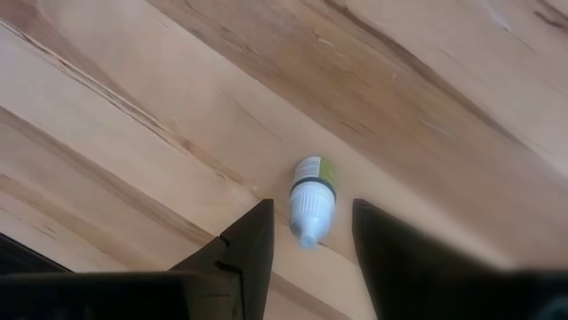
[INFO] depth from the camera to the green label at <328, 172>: 128 mm
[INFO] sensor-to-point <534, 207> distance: 127 mm
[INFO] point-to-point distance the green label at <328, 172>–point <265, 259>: 55 mm
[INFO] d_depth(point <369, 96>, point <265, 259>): 33 mm
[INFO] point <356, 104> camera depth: 120 mm
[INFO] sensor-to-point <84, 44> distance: 127 mm
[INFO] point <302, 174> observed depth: 124 mm
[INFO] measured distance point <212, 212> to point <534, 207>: 154 mm
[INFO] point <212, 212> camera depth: 155 mm
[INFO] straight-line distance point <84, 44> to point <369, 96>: 127 mm
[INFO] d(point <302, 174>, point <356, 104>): 37 mm
